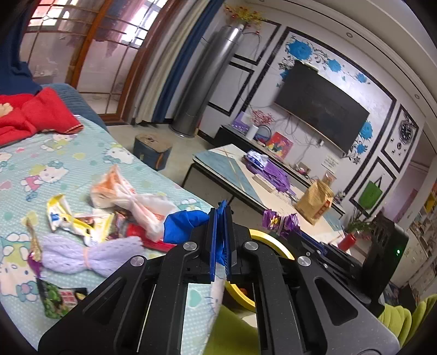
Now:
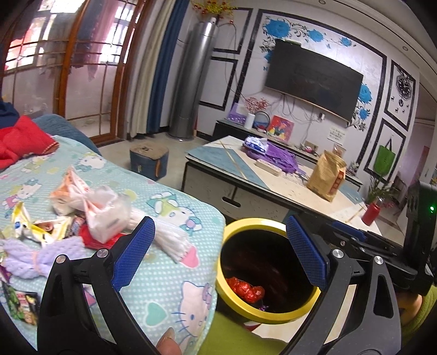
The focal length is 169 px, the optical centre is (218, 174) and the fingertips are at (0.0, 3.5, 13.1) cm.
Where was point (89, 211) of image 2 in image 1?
[146, 215]
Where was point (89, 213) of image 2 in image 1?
[146, 218]
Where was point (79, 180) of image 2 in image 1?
[123, 180]
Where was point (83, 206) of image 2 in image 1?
[131, 206]
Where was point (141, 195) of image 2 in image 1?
[172, 199]
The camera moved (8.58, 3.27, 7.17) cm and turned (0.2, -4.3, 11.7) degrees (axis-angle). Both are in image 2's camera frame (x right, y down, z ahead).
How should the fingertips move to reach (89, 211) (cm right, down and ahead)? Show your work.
In image 1: (146, 215)
Lens distortion: too large to triangulate
Estimated depth ≈ 15.8 cm
Right of the camera ≈ -15.7 cm
Down from the camera ≈ 4.6 cm
Offset = (right, down, depth) − fingertips = (-15.7, 4.6, 15.8) − (0.0, 3.5, 13.1) = (-15.7, 1.1, 2.7) cm
If I closed now, would that point be between the fingertips? no
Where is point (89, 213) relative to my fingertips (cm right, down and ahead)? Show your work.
In image 1: (146, 218)
Lens distortion: too large to triangulate
Estimated depth ≈ 15.2 cm
Right of the camera ≈ -15.2 cm
Down from the camera ≈ 4.7 cm
Offset = (right, down, depth) − fingertips = (-15.2, 4.7, 15.2) − (0.0, 3.5, 13.1) = (-15.2, 1.2, 2.1) cm
If I closed now, would that point be between the fingertips? no
